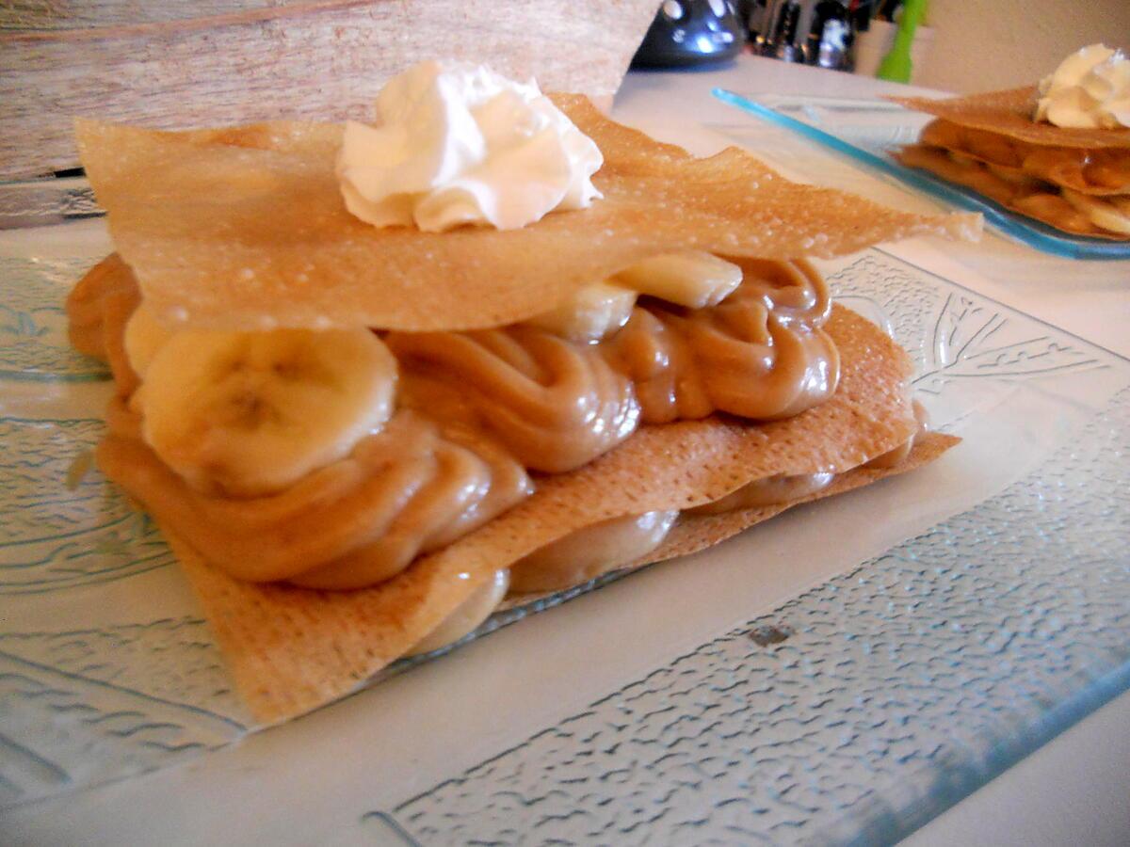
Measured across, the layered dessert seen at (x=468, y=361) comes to 7 cm.
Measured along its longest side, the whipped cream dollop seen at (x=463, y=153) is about 4 cm.
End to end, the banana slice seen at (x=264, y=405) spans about 3 cm.
